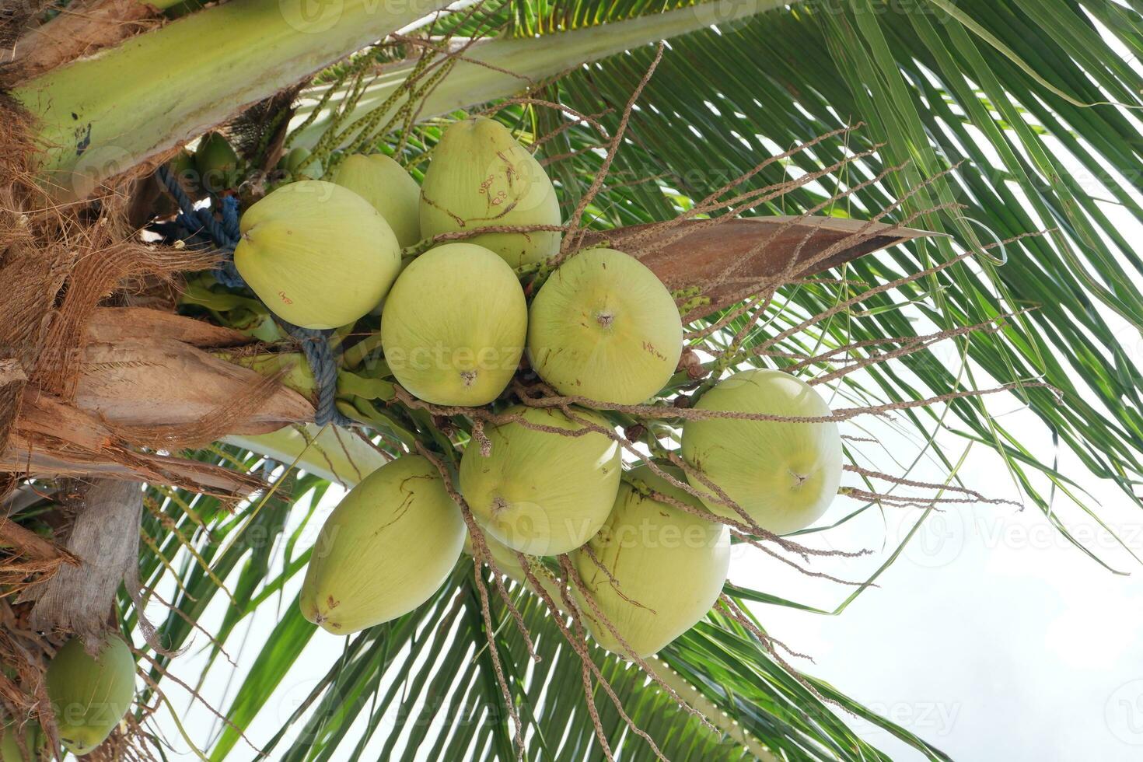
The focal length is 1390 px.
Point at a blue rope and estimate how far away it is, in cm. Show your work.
Location: (235, 280)
Opposite edges: (163, 166), (351, 424)
Size in pixels = √((351 - 163)² + (424 - 166)²) = 319 px
True size ≈ 35.5 cm
Depth = focal length · true size / size in pixels = 1390 · 35.5 / 319 = 154.7 cm
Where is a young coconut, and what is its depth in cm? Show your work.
Location: (651, 567)
Opposite edges: (624, 656), (681, 471)
Size in pixels = √((681 - 624)² + (656 - 471)²) = 194 px
True size ≈ 21.2 cm
Depth = focal length · true size / size in pixels = 1390 · 21.2 / 194 = 151.9 cm
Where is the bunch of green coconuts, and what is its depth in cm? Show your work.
Location: (532, 447)
Opposite edges: (284, 187), (724, 570)
Size in pixels = √((724 - 284)² + (570 - 187)²) = 583 px
True size ≈ 61.6 cm
Depth = focal length · true size / size in pixels = 1390 · 61.6 / 583 = 146.9 cm
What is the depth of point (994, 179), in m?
1.839
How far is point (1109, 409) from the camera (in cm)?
179.3
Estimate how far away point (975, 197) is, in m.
1.880
